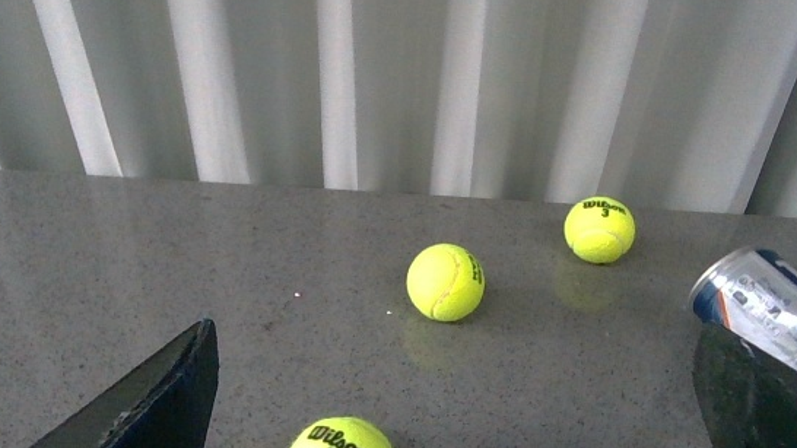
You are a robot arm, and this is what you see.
end effector approach offset of the can: 231 mm
the can lateral position vs fingertips: right: 225 mm
